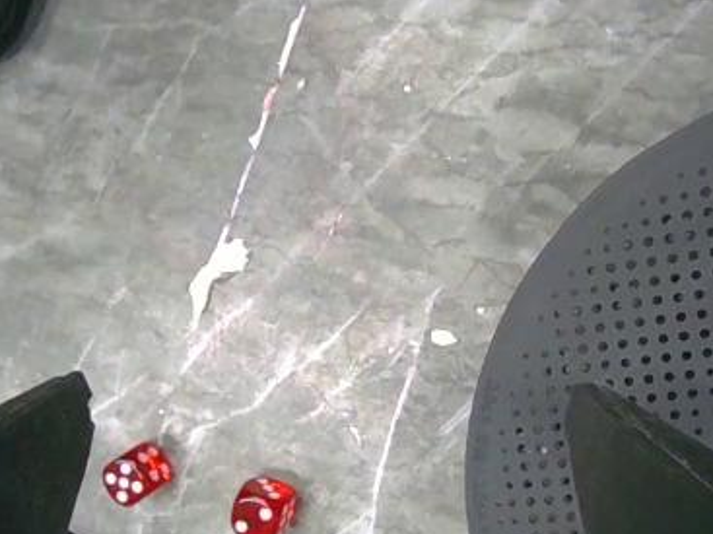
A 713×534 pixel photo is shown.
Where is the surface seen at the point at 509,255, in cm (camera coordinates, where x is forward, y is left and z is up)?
(27.1, -4.9, 0.4)

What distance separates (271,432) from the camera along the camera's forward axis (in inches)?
11.84

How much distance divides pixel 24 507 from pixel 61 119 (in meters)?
0.220

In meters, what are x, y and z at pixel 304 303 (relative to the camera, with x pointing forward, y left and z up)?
(0.292, 0.018, -0.013)

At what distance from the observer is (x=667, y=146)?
7.57 inches

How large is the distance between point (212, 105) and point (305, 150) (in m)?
0.037

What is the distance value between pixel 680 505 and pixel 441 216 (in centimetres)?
18.6

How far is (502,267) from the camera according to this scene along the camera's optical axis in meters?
0.272

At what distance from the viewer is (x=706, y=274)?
0.193 metres

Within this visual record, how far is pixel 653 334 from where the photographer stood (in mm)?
197

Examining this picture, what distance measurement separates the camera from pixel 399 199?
0.916ft

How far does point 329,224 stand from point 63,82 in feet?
0.372

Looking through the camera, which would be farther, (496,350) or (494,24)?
(494,24)

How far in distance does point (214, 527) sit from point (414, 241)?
0.132 meters

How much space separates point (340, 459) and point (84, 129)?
151 mm

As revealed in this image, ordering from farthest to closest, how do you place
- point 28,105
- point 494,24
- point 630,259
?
point 28,105 > point 494,24 > point 630,259

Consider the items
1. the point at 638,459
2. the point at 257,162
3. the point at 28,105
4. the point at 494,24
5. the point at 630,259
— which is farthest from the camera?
the point at 28,105

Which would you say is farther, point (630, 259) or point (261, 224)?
point (261, 224)

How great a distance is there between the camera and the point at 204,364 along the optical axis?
30.5 centimetres

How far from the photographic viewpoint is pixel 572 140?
26.2 cm

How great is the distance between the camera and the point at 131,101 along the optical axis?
0.302 meters

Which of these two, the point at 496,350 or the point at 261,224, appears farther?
the point at 261,224

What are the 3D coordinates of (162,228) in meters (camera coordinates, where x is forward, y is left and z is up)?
(0.304, 0.070, 0.014)
